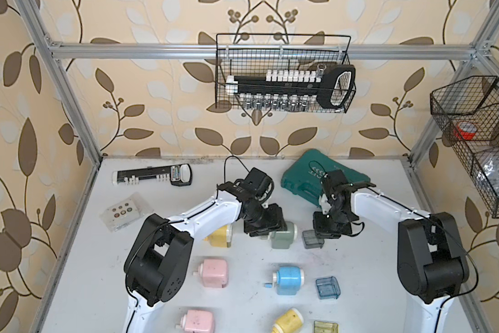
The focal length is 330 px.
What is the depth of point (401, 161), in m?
1.23
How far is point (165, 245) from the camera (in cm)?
59.9
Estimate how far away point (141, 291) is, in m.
0.59
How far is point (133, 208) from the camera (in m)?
1.05
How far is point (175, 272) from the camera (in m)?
0.55
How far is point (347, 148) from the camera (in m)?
1.23
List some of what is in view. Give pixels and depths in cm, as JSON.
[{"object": "green pencil sharpener", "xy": [281, 240], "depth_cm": 95.6}, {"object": "clear grey sharpener tray", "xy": [311, 242], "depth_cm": 100.0}, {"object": "blue pencil sharpener", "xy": [286, 280], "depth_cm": 85.0}, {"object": "blue clear sharpener tray", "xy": [328, 288], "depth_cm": 92.0}, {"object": "yellow clear tray front row", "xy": [323, 332], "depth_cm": 84.5}, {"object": "black socket rail in basket", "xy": [332, 86], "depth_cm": 84.7}]
